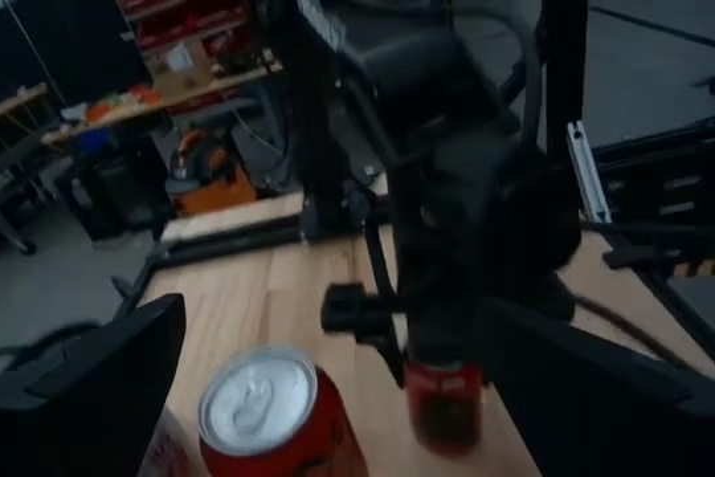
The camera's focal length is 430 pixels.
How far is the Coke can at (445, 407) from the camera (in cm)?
35.1
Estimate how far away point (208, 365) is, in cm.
58.6
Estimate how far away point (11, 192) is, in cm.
342.2
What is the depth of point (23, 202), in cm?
363.8
